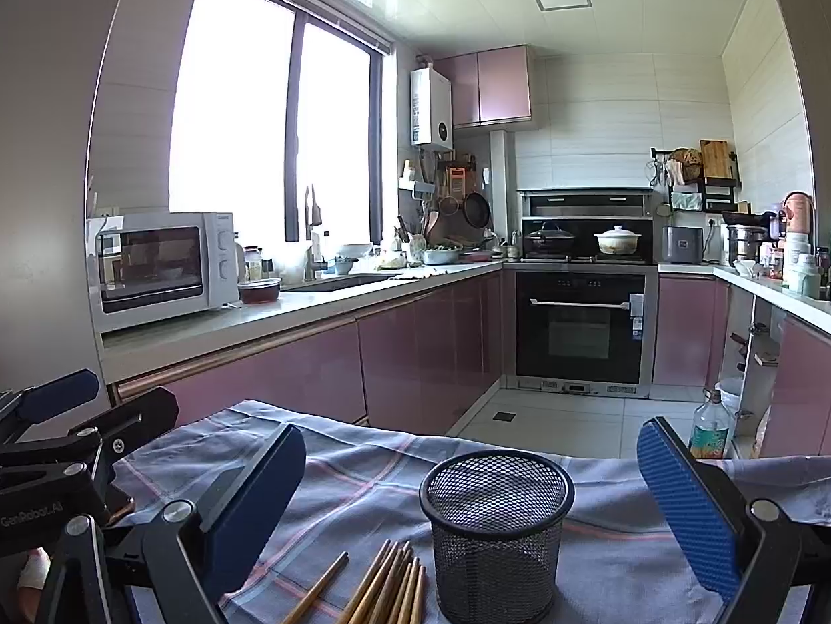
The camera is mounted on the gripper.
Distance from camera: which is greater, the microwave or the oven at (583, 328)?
The oven.
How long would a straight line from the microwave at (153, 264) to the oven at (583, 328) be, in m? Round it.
2.1 metres.
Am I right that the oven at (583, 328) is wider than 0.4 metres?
Yes.
